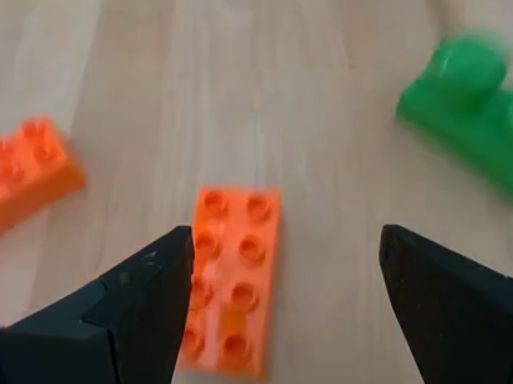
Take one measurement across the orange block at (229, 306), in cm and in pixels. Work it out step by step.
Physical size ≈ 6.3 cm
Edges: (224, 373), (239, 188)
Size in the image = √((239 - 224)² + (373 - 188)²) = 186 px
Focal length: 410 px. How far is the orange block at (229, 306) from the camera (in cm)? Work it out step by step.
Depth = focal length · physical size / size in the image = 410 · 6.3 / 186 = 13.9 cm
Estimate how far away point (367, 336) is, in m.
0.143
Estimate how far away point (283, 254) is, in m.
0.161
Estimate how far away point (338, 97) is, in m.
0.193
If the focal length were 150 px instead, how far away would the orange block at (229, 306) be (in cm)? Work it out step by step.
Depth = focal length · physical size / size in the image = 150 · 6.3 / 186 = 5.1 cm
